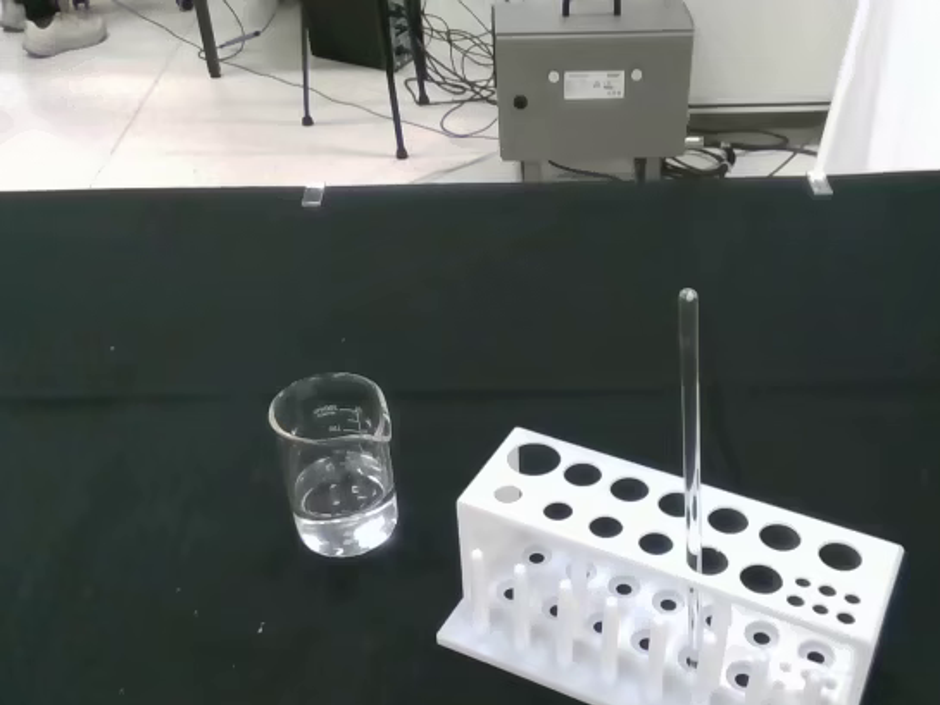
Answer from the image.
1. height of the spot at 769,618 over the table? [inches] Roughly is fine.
3 in
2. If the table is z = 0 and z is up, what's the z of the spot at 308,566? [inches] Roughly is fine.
0 in
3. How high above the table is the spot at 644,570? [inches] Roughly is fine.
3 in
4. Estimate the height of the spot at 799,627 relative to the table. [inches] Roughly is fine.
4 in
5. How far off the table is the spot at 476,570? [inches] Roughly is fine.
2 in
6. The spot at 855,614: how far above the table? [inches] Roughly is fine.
4 in
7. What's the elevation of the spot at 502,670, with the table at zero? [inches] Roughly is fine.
0 in
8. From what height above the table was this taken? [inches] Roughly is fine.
19 in
